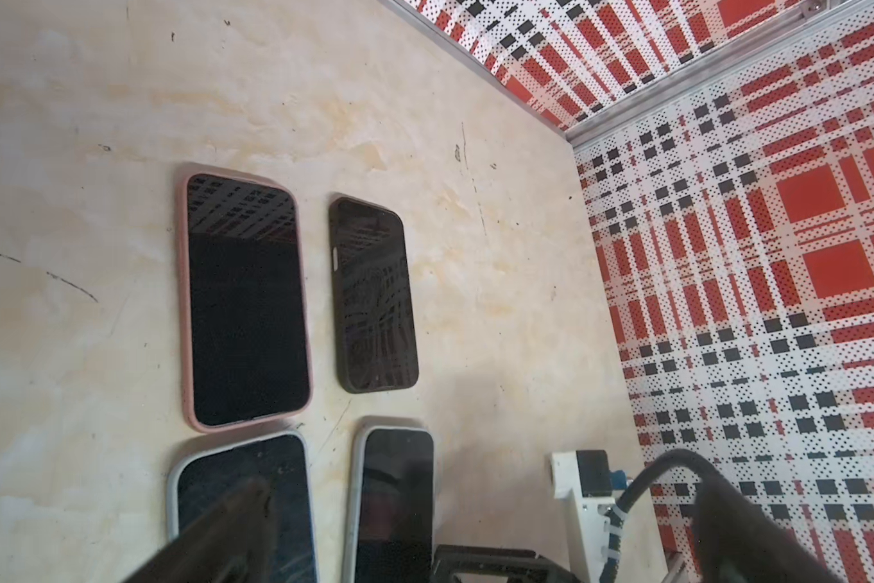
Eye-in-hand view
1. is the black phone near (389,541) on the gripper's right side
no
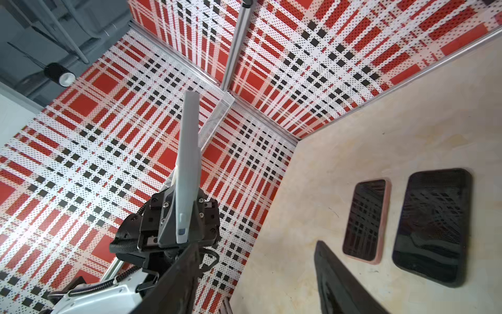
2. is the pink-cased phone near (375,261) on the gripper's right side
yes
